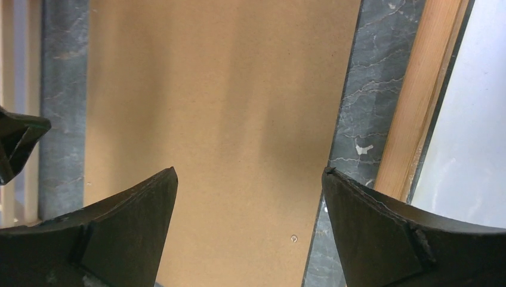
The along-axis distance from the fingertips to the wooden stick @ 443,12 works out to 5.6 cm.
The off-center distance of the wooden stick @ 443,12 from the gripper centerline is 10.2 cm right.
